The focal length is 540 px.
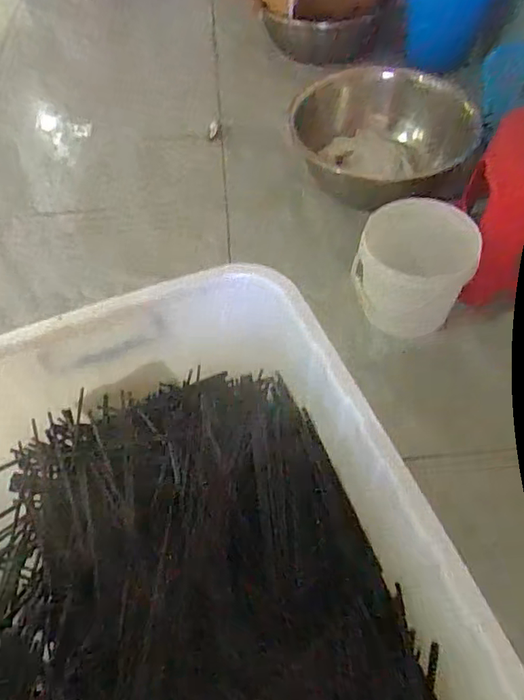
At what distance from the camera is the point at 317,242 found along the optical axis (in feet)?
4.644

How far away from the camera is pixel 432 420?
1.041 metres

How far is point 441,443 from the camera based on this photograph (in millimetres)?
1010

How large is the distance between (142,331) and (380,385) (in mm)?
547

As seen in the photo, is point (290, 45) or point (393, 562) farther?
point (290, 45)

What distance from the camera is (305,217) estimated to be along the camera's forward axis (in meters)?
1.422

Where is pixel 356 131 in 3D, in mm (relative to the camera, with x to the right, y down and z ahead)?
(257, -596, 1462)

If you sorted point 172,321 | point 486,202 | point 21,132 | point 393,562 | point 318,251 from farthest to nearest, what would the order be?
point 21,132, point 318,251, point 486,202, point 172,321, point 393,562

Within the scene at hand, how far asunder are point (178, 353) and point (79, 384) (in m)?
0.151

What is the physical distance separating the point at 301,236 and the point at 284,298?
0.779 metres

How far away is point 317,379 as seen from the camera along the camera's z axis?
698mm

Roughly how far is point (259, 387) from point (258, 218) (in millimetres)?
772

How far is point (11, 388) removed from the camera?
728 mm

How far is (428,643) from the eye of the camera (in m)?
0.603

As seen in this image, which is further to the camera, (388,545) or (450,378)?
(450,378)

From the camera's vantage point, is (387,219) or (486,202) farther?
(486,202)

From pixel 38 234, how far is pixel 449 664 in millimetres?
1303

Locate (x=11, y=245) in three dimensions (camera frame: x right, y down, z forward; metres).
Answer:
(-0.641, -0.267, 1.374)

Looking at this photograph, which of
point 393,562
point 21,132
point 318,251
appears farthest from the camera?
point 21,132

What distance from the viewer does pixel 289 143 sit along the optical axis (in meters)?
1.559

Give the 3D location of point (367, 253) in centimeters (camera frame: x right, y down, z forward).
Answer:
(21.6, -19.8, 109.6)

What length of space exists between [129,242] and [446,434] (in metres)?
0.897

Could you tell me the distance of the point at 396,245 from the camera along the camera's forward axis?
1044mm
